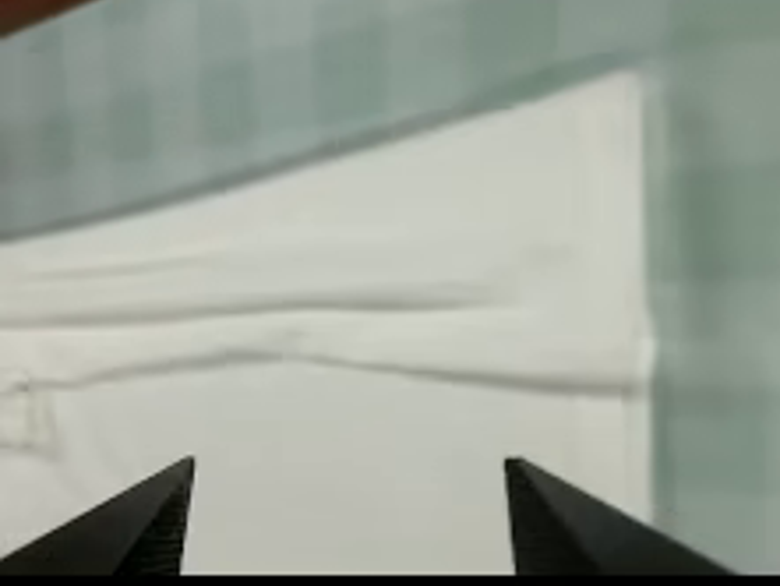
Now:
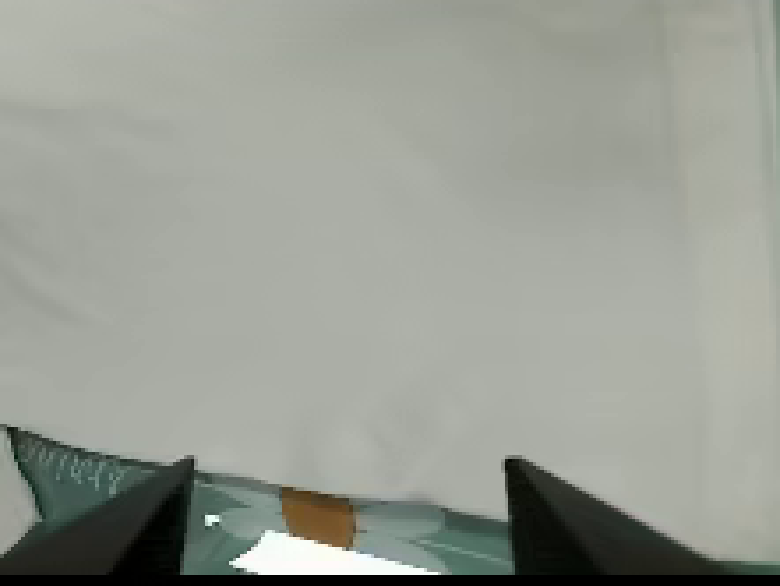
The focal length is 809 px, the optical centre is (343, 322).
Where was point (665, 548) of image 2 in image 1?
on the gripper
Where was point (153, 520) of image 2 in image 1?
on the gripper
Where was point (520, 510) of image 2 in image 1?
on the gripper
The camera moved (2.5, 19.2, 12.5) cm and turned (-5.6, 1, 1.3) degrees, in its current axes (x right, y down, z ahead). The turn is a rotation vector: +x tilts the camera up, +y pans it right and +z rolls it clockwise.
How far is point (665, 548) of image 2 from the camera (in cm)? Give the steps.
In image 1: it moves with the camera, so can't triangulate
Estimated depth ≈ 14.2 cm
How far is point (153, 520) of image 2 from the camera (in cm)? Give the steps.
In image 1: it moves with the camera, so can't triangulate
Estimated depth ≈ 16.2 cm
